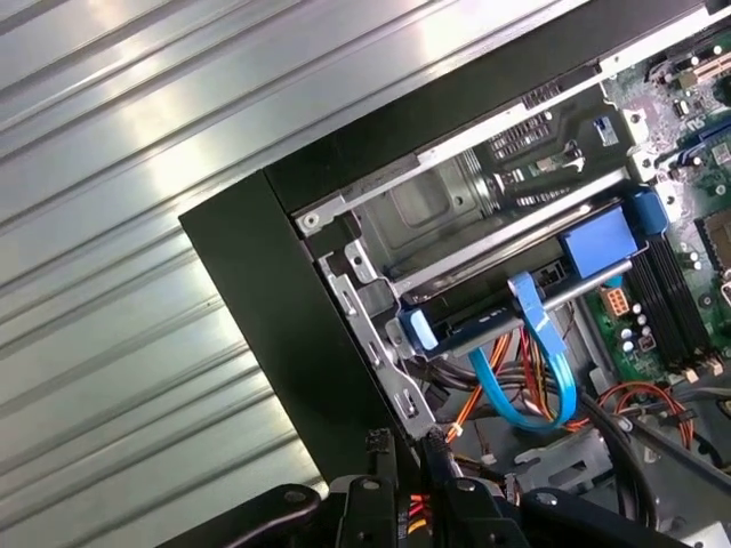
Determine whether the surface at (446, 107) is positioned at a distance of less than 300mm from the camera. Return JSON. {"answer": true}
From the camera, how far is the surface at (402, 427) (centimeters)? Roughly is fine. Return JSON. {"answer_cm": 18}
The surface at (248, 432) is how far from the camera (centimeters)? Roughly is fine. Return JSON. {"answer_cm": 35}
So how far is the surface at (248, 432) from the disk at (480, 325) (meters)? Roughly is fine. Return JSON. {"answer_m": 0.23}
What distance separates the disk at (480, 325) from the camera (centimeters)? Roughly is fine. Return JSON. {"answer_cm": 19}
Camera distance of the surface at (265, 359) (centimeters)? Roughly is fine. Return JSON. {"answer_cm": 17}
